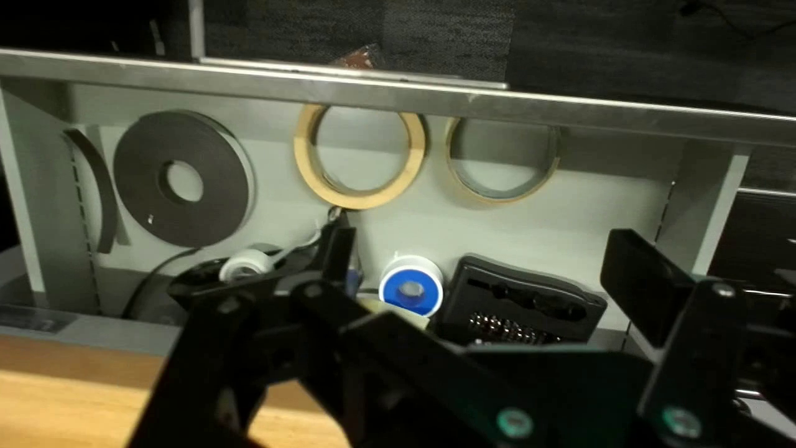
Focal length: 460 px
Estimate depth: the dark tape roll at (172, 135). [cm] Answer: approx. 37.8 cm
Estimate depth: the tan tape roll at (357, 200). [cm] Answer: approx. 39.0 cm
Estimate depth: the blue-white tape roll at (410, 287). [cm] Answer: approx. 40.6 cm
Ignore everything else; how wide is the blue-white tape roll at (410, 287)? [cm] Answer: approx. 5.5 cm
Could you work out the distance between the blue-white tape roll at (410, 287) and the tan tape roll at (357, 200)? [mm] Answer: approx. 91 mm
